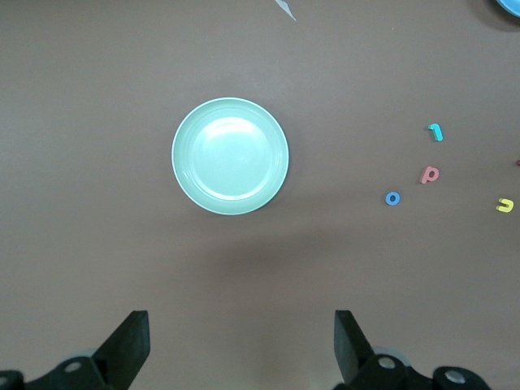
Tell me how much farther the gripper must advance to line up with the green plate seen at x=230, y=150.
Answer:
39.4 cm forward.
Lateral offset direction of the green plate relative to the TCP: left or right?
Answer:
Confirmed: left.
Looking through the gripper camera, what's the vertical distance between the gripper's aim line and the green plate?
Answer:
Just 11.1 cm up.
